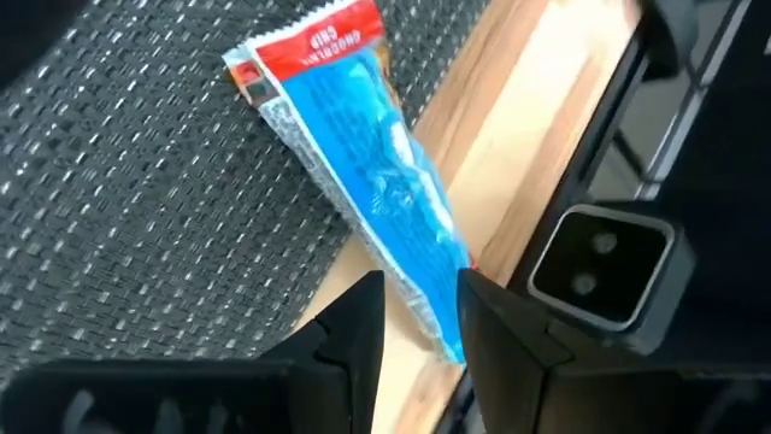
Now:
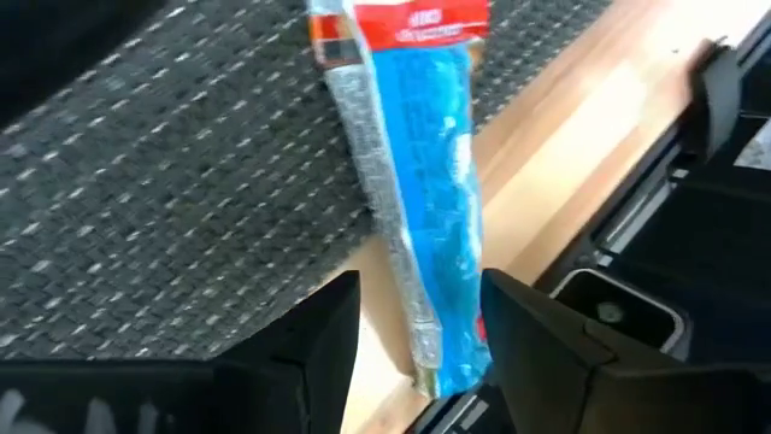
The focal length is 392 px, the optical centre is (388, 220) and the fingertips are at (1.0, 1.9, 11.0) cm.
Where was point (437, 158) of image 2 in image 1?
[373, 152]
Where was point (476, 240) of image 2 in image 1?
[444, 213]
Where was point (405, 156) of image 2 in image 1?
[341, 159]
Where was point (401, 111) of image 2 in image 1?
[325, 123]
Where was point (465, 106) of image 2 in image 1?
[387, 99]
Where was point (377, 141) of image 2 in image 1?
[315, 154]
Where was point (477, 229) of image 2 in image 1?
[441, 203]
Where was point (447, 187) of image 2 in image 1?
[395, 173]
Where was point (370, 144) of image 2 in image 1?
[312, 157]
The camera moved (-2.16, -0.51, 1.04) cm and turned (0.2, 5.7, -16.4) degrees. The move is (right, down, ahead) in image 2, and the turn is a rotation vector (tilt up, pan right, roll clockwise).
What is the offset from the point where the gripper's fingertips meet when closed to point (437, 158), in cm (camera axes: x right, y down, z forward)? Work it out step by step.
Same point in image 1: (373, 152)
Lens distortion: small
Corrected for the turn = (373, 152) rotated by (-0.2, -5.7, 16.4) degrees = (354, 146)
Shift in x = 354 - 437 = -83 px
Pixels from centre = 354 - 388 = -34 px
Depth = (focal length * move right - pixels from centre * move ahead) / shift = (392 * (-2.16) - (-34) * 1.04) / (-83) = (-846.72 - (-35.36)) / (-83) = -811.36 / (-83) = 9.8 cm
Right of the camera = (x - centre x) * depth / focal length = (437 - 388) * 9.8 / 392 = 1.2 cm
Down from the camera = (y - centre y) * depth / focal length = (158 - 220) * 9.8 / 392 = -1.6 cm
Offset = (right, down, depth) - fingertips = (1.2, -1.6, 9.8) - (1.0, 1.9, 11.0) = (0.2, -3.5, -1.2) cm
Between the fingers? no
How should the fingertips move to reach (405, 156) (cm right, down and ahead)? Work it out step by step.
Same point in image 1: (341, 159)
Lens distortion: small
Corrected for the turn = (341, 159) rotated by (-0.2, -5.7, 16.4) degrees = (321, 143)
Shift in x = 321 - 405 = -84 px
Pixels from centre = 321 - 388 = -67 px
Depth = (focal length * move right - pixels from centre * move ahead) / shift = (392 * (-2.16) - (-67) * 1.04) / (-84) = (-846.72 - (-69.68)) / (-84) = -777.04 / (-84) = 9.3 cm
Right of the camera = (x - centre x) * depth / focal length = (405 - 388) * 9.3 / 392 = 0.4 cm
Down from the camera = (y - centre y) * depth / focal length = (156 - 220) * 9.3 / 392 = -1.5 cm
Offset = (right, down, depth) - fingertips = (0.4, -1.5, 9.3) - (1.0, 1.9, 11.0) = (-0.6, -3.4, -1.7) cm
Between the fingers? no
